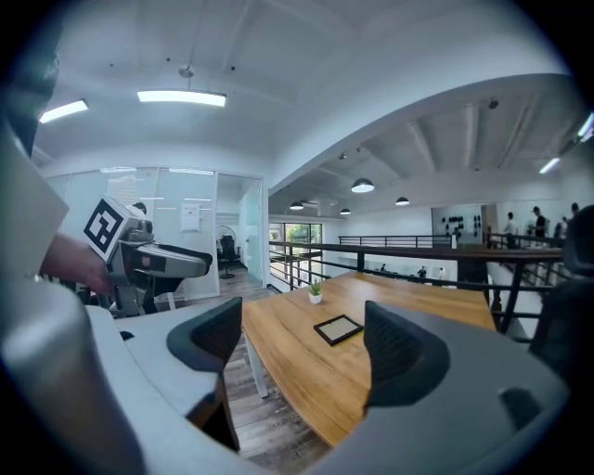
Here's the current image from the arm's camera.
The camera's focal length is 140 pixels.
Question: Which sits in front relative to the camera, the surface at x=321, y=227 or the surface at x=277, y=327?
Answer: surface at x=277, y=327

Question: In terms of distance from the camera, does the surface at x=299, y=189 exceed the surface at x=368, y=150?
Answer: Yes

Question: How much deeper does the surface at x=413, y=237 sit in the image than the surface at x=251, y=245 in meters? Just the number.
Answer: 1.44

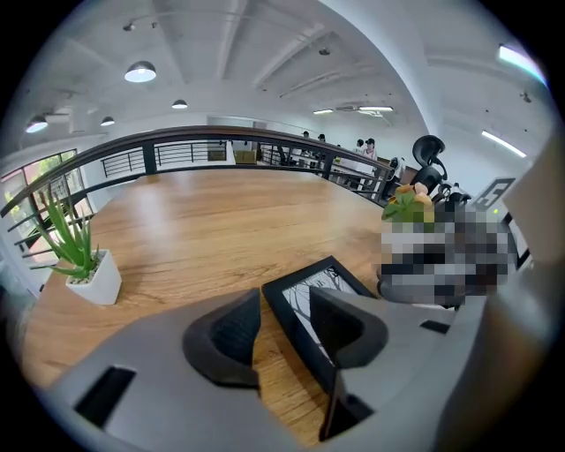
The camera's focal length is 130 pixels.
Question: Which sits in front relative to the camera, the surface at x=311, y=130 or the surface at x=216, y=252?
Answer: surface at x=216, y=252

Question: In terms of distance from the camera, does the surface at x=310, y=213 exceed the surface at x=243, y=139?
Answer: No

